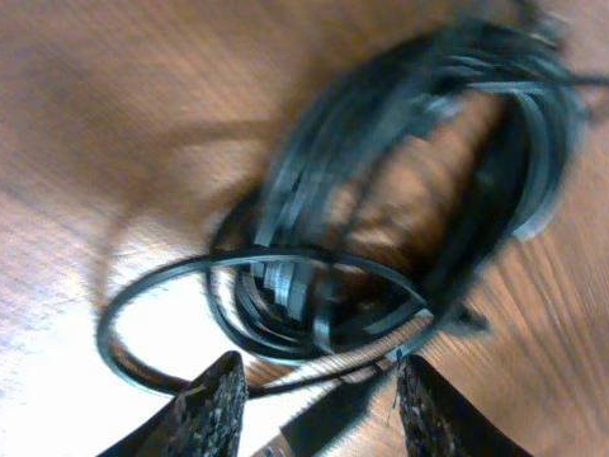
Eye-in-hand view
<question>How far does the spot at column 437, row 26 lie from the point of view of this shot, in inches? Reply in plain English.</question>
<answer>Relative to the camera, the spot at column 437, row 26 sits at a depth of 4.3 inches.</answer>
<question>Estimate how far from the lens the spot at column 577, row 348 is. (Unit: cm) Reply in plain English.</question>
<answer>The depth of the spot at column 577, row 348 is 22.0 centimetres.</answer>
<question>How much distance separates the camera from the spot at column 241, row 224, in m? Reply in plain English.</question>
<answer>Relative to the camera, the spot at column 241, row 224 sits at a depth of 0.113 metres.</answer>
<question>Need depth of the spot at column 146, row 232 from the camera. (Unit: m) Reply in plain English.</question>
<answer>Seen from the camera, the spot at column 146, row 232 lies at a depth of 0.104 metres.</answer>
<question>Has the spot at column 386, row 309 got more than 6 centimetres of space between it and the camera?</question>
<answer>Yes.</answer>
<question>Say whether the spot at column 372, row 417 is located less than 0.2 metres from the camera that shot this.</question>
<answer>Yes.</answer>
